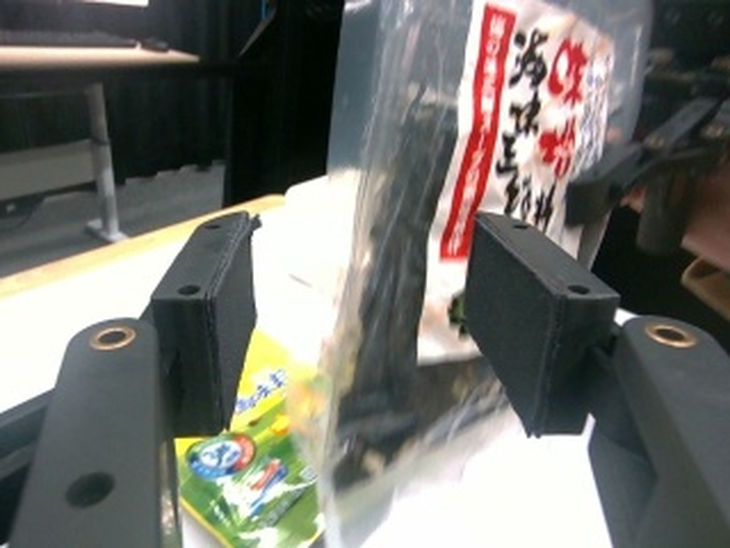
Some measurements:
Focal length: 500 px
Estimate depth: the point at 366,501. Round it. 7 in
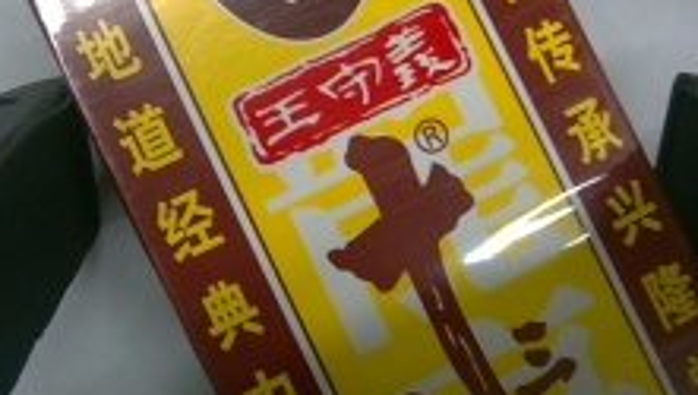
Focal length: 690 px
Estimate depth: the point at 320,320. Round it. 3 in
